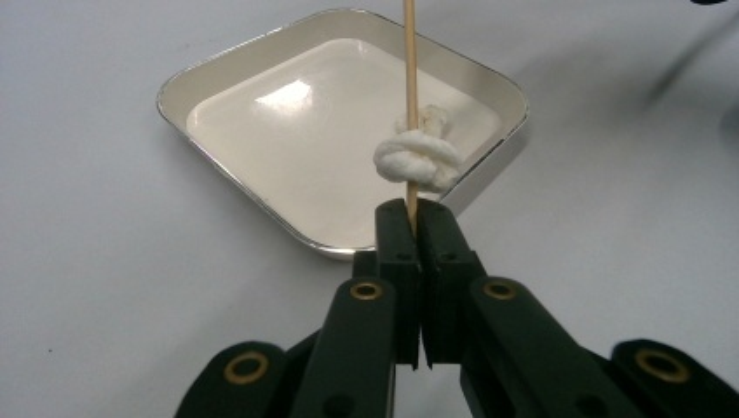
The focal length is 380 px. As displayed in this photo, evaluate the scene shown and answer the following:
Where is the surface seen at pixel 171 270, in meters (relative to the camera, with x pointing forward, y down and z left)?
(0.149, 0.024, 0.078)

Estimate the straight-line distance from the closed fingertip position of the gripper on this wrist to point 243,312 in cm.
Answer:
7.0

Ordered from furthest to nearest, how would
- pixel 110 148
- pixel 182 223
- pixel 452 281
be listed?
1. pixel 110 148
2. pixel 182 223
3. pixel 452 281

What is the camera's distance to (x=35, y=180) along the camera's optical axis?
0.568ft

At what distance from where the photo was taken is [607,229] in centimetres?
17.3

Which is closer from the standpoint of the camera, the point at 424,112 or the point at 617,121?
the point at 424,112

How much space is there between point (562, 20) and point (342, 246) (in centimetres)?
27.4

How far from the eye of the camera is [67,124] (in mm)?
197

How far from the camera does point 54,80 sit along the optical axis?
0.218m

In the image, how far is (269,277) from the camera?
149 millimetres

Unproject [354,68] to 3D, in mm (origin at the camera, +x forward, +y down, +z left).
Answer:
(238, -89, 10)

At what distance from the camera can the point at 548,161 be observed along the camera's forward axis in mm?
199

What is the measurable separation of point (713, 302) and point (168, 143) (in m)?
0.255

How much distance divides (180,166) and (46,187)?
5.8 cm

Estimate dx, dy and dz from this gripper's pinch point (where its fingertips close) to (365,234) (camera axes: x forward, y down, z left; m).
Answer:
(0.049, 0.003, 0.012)

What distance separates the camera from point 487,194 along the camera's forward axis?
18.2 centimetres

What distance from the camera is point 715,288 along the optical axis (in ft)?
0.512

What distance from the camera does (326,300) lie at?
145mm

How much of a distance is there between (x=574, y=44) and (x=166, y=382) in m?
0.320

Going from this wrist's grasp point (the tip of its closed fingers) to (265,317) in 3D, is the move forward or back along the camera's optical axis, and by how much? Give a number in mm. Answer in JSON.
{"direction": "forward", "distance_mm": 26}

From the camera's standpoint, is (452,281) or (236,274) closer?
(452,281)

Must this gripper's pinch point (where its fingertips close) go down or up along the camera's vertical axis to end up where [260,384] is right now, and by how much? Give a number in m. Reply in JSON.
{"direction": "down", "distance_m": 0.017}

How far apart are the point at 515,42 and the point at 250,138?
20.4cm

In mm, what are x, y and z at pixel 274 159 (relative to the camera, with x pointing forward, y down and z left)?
(187, -25, 47)

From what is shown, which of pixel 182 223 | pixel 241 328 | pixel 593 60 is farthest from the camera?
pixel 593 60

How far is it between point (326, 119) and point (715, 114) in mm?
237

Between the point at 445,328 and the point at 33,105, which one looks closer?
the point at 445,328
